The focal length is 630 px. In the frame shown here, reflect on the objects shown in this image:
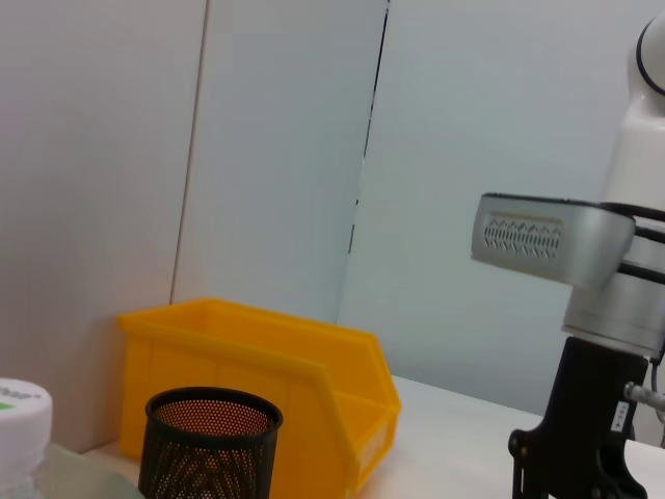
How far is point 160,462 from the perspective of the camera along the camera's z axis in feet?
1.170

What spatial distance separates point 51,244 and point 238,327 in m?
0.211

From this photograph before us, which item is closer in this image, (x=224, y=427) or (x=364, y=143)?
(x=224, y=427)

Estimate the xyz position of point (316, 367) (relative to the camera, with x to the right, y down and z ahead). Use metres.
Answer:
(-0.007, 0.083, 0.453)

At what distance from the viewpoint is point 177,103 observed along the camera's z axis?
55.3 centimetres

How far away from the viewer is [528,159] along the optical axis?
86.6 centimetres

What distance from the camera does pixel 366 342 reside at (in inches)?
22.62

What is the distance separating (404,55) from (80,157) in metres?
0.565

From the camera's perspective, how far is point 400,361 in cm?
94.4

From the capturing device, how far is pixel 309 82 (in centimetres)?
75.4

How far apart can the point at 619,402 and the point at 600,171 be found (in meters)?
0.526

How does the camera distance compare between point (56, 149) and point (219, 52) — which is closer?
point (56, 149)

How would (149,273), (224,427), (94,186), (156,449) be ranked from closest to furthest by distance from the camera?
(156,449) < (224,427) < (94,186) < (149,273)

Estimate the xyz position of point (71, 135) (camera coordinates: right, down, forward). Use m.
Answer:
(-0.183, -0.084, 0.458)

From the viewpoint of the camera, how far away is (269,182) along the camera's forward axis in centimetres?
71.8

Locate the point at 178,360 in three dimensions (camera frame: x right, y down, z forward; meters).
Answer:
(-0.117, 0.086, 0.502)

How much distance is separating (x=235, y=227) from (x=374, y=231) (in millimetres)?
316

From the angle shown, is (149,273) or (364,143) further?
(364,143)

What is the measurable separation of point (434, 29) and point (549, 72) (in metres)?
0.166

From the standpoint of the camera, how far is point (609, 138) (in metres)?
0.838

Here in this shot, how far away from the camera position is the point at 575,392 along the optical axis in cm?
40.4

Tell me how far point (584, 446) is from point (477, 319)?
1.662ft

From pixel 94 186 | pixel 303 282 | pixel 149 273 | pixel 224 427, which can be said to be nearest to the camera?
pixel 224 427
